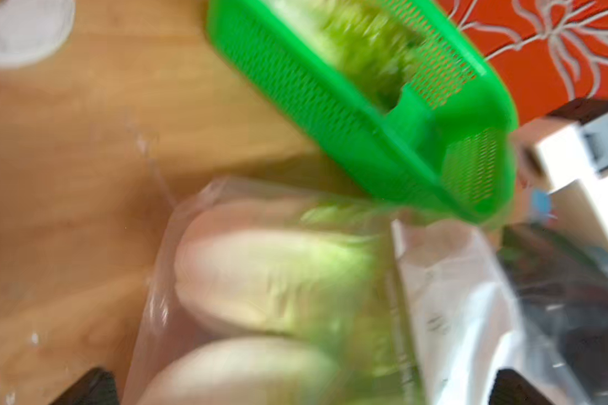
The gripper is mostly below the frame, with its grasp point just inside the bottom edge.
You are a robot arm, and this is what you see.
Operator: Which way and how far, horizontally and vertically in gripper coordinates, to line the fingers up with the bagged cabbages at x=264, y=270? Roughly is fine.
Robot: 1 in to the left and 2 in down.
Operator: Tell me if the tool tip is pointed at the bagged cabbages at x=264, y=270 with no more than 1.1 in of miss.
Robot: No.
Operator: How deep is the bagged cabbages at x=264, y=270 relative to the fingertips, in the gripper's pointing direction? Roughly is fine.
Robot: 4 in.
